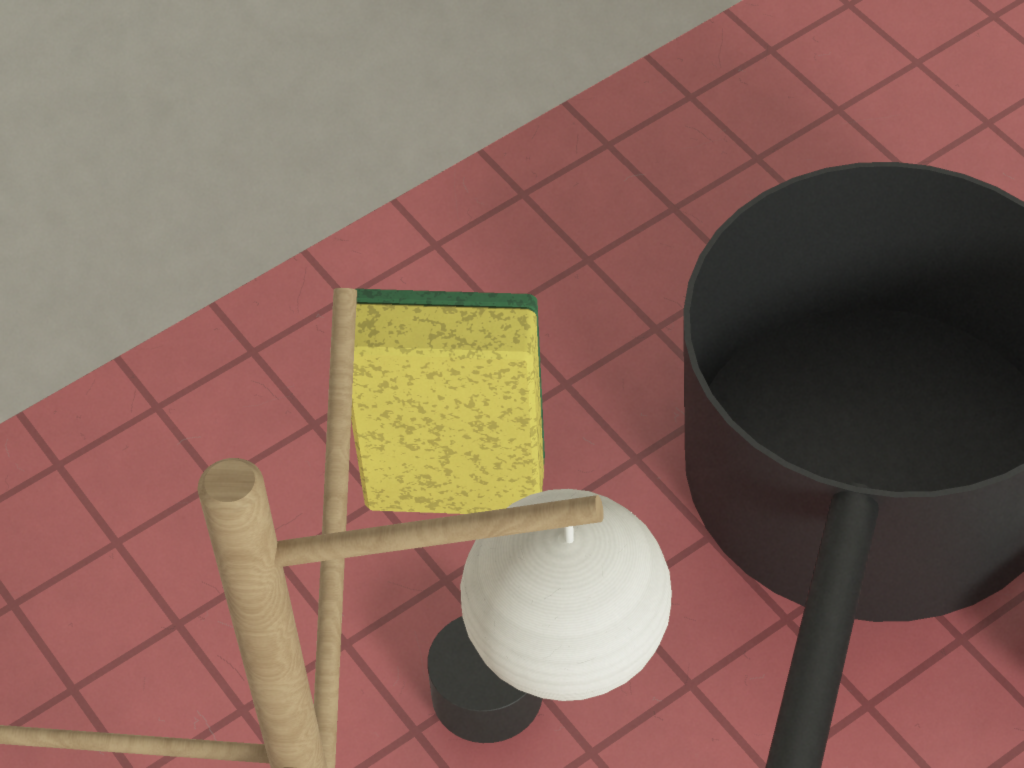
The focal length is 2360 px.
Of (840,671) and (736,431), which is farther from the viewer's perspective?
(736,431)

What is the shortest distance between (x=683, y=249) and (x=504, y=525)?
0.707m

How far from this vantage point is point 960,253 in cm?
120.9

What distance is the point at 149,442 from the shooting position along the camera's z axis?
4.048 feet

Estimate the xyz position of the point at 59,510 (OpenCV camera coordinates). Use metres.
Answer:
(-0.232, 0.065, 1.211)

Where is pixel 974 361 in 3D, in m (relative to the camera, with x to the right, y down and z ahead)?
(0.242, -0.012, 1.239)

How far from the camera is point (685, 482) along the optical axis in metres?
1.206

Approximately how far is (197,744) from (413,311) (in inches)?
7.27

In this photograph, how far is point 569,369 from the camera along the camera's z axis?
1251 millimetres

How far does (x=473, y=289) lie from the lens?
4.217 feet

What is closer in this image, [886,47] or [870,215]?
[870,215]

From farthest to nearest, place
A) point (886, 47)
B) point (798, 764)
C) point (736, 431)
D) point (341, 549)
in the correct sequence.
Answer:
point (886, 47), point (736, 431), point (798, 764), point (341, 549)

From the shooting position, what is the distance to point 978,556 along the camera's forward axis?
111.6 cm

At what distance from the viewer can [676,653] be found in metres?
1.148

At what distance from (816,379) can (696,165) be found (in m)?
0.164

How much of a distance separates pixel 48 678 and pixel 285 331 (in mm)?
234

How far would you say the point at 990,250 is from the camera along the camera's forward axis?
3.917ft
